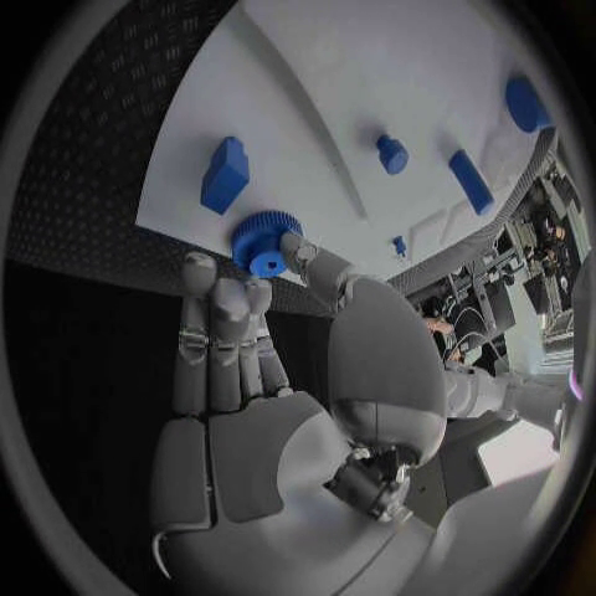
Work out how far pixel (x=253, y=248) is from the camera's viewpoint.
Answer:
approx. 12.3cm
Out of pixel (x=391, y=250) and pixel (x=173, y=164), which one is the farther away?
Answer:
pixel (x=391, y=250)
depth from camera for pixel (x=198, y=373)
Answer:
approx. 7.4cm
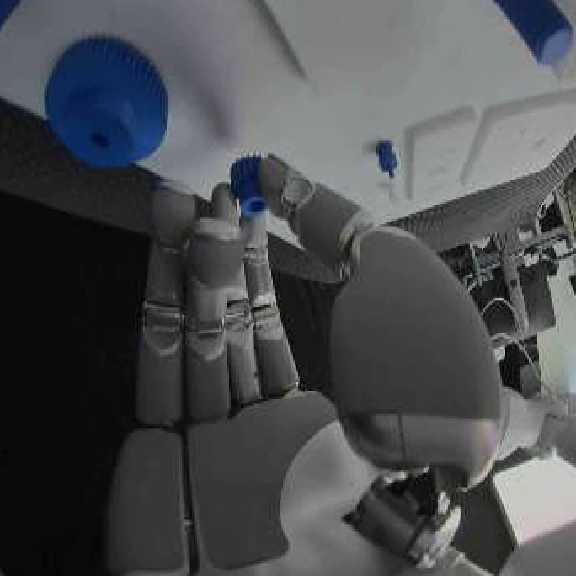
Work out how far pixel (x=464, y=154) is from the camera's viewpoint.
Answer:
approx. 14.5cm
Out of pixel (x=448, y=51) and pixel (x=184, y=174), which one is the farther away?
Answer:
pixel (x=184, y=174)
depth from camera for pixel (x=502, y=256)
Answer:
approx. 86.1cm
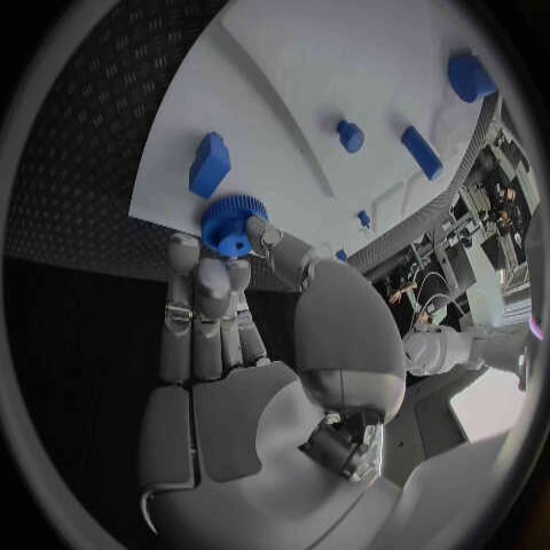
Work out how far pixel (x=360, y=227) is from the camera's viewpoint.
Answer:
approx. 23.2cm
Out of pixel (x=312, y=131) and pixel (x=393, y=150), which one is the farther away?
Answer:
pixel (x=393, y=150)
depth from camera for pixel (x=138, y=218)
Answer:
approx. 9.3cm
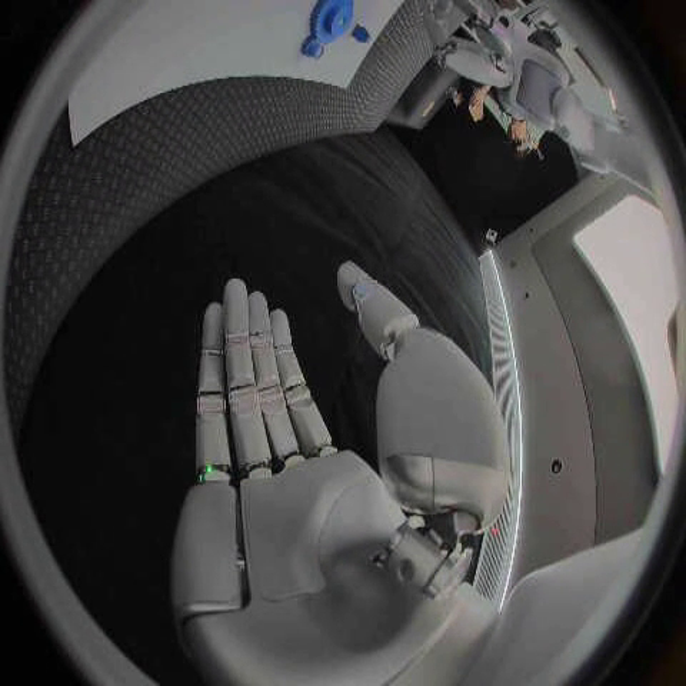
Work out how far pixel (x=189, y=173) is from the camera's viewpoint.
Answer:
approx. 13.8cm
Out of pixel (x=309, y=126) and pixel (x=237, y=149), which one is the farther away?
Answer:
pixel (x=309, y=126)
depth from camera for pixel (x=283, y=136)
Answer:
approx. 23.2cm
